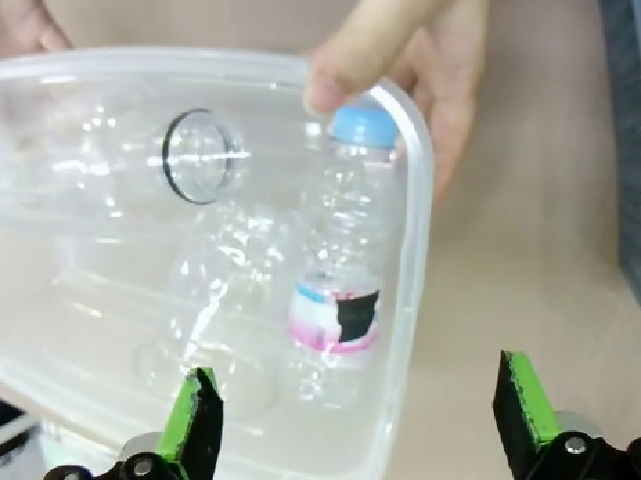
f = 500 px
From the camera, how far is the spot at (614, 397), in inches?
The camera is 13.1 inches from the spot at (614, 397).
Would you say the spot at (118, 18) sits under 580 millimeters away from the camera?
yes
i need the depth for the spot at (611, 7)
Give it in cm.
Estimated at 25.9 centimeters.
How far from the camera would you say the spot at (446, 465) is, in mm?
Close to 390 millimeters.
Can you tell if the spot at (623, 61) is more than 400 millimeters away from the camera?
no
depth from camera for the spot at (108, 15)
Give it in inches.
It's about 17.0 inches away.
